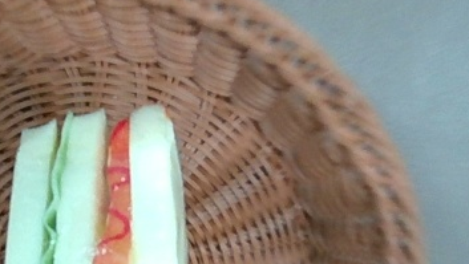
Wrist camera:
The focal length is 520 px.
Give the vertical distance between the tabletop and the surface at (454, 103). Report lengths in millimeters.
Relative to the tabletop, the height of the surface at (454, 103) is 0mm.
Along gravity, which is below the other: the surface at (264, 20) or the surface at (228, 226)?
Of the surface at (264, 20) and the surface at (228, 226), the surface at (228, 226) is lower.
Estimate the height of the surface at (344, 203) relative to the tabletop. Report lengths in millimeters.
Measured up from the tabletop, the surface at (344, 203) is at 39mm.
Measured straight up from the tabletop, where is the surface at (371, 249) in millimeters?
Relative to the tabletop, the height of the surface at (371, 249) is 45mm.
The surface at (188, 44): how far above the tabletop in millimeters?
Relative to the tabletop, the height of the surface at (188, 44) is 33mm.
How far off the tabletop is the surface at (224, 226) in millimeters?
The surface at (224, 226) is 17mm above the tabletop.
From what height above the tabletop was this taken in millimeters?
The lens's height over the tabletop is 258mm.
